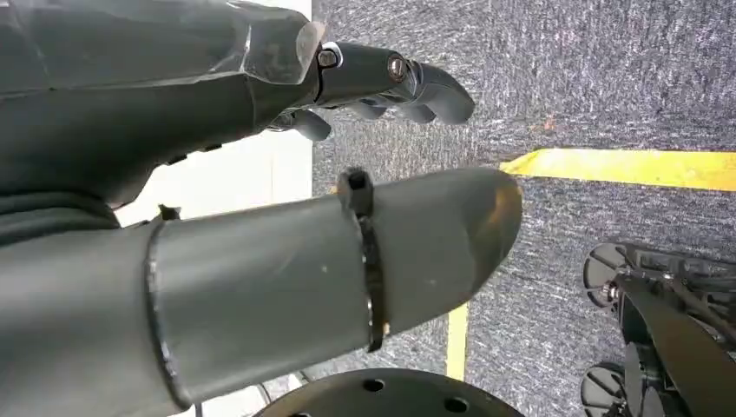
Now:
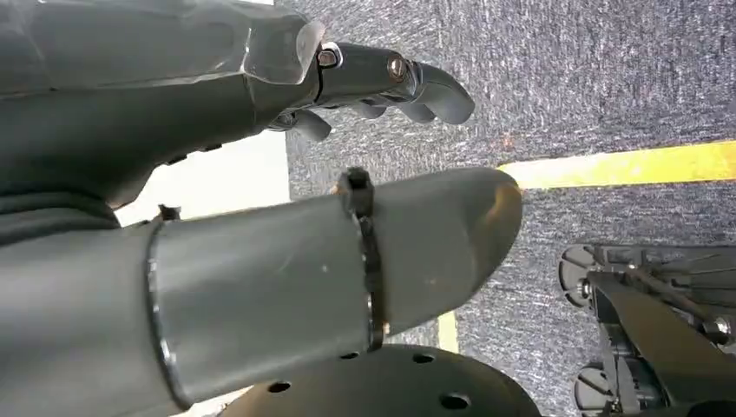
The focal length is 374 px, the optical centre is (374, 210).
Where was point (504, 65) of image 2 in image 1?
[558, 39]
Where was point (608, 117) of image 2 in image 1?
[668, 111]
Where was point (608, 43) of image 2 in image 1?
[686, 24]
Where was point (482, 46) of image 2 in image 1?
[535, 15]
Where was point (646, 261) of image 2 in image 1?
[683, 270]
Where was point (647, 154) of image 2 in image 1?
[707, 157]
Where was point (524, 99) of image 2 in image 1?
[575, 80]
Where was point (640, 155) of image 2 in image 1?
[698, 157]
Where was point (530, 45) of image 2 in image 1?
[592, 19]
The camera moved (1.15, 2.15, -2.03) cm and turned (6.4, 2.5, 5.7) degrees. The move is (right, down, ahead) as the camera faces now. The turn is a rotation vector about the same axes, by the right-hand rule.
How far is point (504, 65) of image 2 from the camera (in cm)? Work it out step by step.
Same point in image 1: (558, 39)
Lens distortion: small
Corrected for the turn = (558, 39) rotated by (-6.4, -2.5, -5.7) degrees = (516, 75)
Parallax in x = 516 - 504 = 12 px
Pixels from centre = 516 - 374 = 142 px
Depth = (focal length * move right - pixels from centre * move ahead) / parallax = (374 * 1.15 - 142 * (-2.03)) / 12 = (430.1 - (-288.26)) / 12 = 718.36 / 12 = 59.9 cm
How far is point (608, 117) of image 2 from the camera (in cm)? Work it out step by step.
Same point in image 1: (668, 111)
Lens distortion: small
Corrected for the turn = (668, 111) rotated by (-6.4, -2.5, -5.7) degrees = (627, 131)
Parallax in x = 627 - 608 = 19 px
Pixels from centre = 627 - 374 = 253 px
Depth = (focal length * move right - pixels from centre * move ahead) / parallax = (374 * 1.15 - 253 * (-2.03)) / 19 = (430.1 - (-513.59)) / 19 = 943.69 / 19 = 49.7 cm
